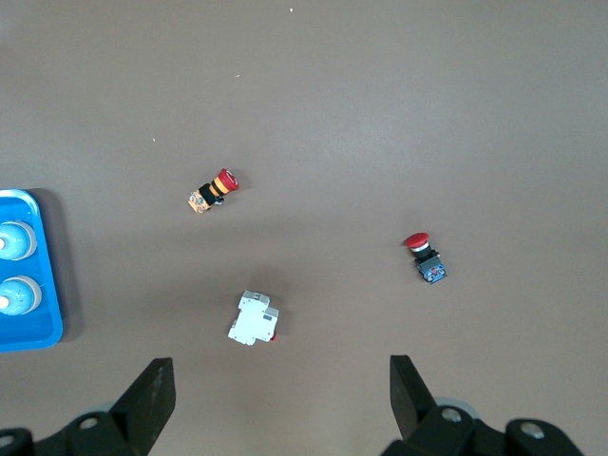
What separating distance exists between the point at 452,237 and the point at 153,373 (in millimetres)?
556

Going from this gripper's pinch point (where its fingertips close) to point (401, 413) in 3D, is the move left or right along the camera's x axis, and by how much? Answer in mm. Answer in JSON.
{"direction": "right", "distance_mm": 45}

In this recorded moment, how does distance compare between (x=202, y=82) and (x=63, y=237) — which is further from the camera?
(x=63, y=237)

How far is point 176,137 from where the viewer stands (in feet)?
1.91

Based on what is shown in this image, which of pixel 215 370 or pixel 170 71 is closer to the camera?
pixel 170 71

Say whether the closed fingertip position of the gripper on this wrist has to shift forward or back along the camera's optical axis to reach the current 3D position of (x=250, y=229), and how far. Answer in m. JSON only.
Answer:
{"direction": "forward", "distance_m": 0.439}

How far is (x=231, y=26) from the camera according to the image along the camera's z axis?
21.91 inches

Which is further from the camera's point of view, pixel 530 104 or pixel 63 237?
pixel 63 237

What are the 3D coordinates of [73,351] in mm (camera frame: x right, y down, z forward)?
(-406, 212, 636)

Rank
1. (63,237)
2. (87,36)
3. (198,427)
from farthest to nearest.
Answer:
1. (198,427)
2. (63,237)
3. (87,36)

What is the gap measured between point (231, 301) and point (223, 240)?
0.344ft

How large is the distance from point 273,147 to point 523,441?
53.5 cm

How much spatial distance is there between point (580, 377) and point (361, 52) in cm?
66.4

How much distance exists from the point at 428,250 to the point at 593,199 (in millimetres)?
284

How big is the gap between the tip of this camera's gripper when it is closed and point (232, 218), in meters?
0.46

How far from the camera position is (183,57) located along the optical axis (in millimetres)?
564

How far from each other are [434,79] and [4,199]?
0.70 m

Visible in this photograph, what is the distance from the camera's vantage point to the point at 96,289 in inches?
24.38

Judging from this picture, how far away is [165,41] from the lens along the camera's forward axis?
22.06 inches

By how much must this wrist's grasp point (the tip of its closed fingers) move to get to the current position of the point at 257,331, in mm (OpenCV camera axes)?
(-67, 104, 427)

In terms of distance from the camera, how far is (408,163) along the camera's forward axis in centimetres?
58.5

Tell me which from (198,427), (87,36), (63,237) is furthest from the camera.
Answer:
(198,427)

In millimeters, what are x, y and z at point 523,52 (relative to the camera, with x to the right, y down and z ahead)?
(334, -272, 559)

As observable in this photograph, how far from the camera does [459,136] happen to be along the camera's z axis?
57.8 centimetres

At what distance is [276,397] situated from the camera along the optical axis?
646 millimetres

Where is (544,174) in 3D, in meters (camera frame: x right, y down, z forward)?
(0.383, -0.089, 0.585)

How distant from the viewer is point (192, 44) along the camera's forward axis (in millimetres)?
561
